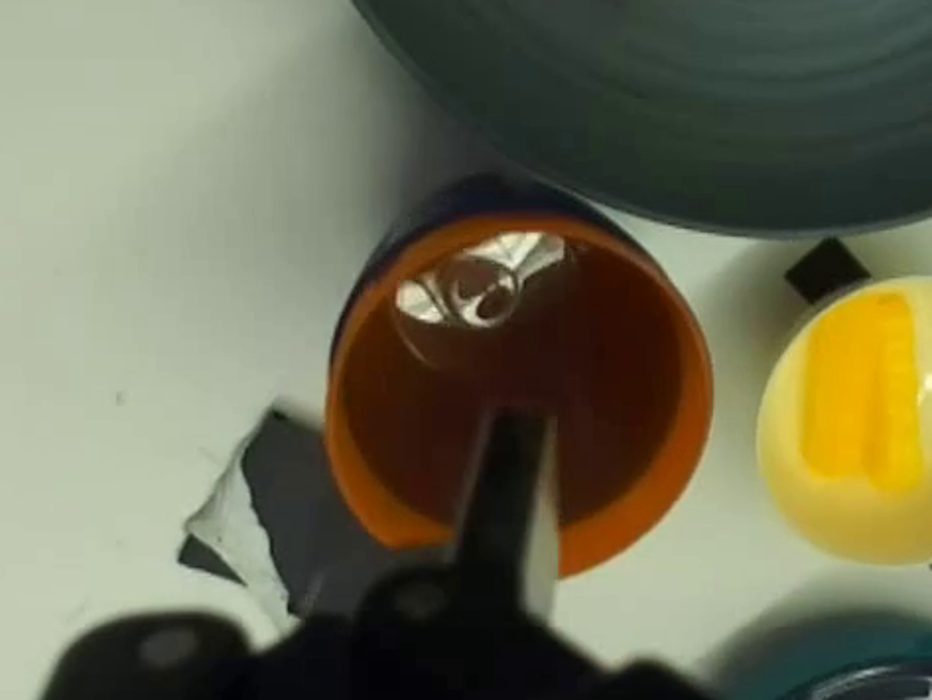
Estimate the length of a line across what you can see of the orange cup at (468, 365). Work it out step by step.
Physical span ≈ 8.1 cm
Edges: (334, 344), (712, 405)
Span in the image = √((712 − 334)² + (405 − 344)²) = 383 px
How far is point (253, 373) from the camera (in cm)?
38.0
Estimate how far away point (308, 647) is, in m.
0.118
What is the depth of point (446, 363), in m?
0.342
